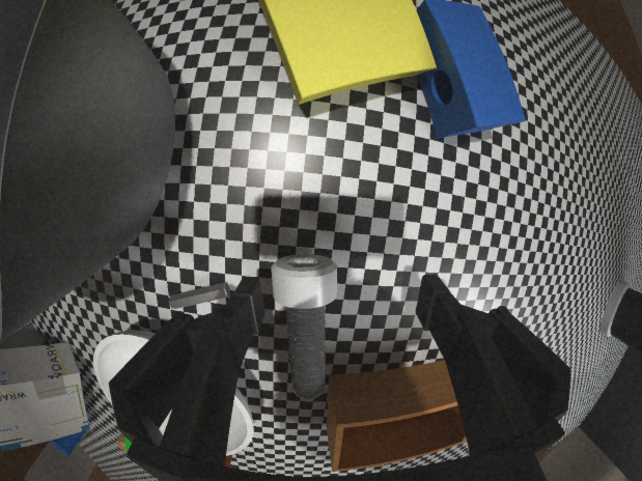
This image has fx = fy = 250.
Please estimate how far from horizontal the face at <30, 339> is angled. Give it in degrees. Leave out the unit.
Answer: 90
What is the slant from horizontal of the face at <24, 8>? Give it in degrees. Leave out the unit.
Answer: 88
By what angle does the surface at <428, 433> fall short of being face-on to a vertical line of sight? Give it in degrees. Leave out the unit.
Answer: 90
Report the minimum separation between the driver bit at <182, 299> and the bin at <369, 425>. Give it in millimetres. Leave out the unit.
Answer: 83
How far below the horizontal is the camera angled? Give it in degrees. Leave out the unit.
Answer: 77
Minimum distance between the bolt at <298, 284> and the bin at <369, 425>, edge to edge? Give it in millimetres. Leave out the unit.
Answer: 6
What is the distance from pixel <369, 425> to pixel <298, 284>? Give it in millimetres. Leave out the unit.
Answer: 153
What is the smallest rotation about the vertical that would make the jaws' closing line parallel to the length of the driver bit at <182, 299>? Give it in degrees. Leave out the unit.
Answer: 14
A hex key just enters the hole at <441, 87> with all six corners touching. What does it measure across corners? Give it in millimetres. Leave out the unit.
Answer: 19
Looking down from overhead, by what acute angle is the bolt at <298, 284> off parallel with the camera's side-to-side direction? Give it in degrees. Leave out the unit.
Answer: 90
